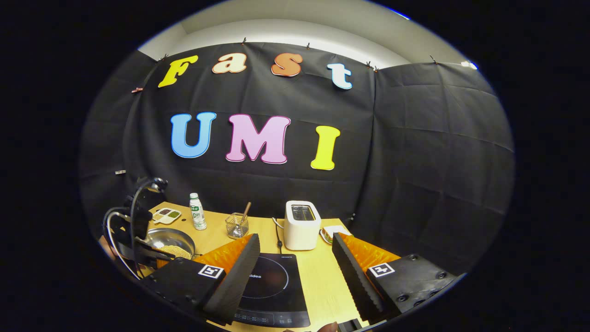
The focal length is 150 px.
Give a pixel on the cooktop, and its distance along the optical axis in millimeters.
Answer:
[272,276], 314 millimeters

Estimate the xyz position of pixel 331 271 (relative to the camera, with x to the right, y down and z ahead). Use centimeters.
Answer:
(11.9, 39.2, 38.3)

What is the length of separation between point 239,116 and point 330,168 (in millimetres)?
690

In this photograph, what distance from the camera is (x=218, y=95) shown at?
2.463 ft

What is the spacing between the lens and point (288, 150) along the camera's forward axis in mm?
893

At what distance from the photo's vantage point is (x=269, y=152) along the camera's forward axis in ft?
2.870

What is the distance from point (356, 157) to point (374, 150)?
0.505ft

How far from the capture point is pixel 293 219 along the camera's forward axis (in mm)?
501

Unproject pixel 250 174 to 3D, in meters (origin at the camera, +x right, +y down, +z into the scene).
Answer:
(-0.282, 0.031, 0.873)

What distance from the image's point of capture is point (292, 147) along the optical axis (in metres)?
0.896

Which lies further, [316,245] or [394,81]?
[394,81]

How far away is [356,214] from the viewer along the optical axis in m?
1.048

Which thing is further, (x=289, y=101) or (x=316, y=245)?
(x=289, y=101)

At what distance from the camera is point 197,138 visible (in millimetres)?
764

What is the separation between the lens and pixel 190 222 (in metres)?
0.575

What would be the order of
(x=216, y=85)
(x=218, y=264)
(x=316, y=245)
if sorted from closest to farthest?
(x=218, y=264) → (x=316, y=245) → (x=216, y=85)

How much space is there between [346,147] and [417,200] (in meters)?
0.623

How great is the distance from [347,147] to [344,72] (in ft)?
2.288

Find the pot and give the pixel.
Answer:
[171,240]
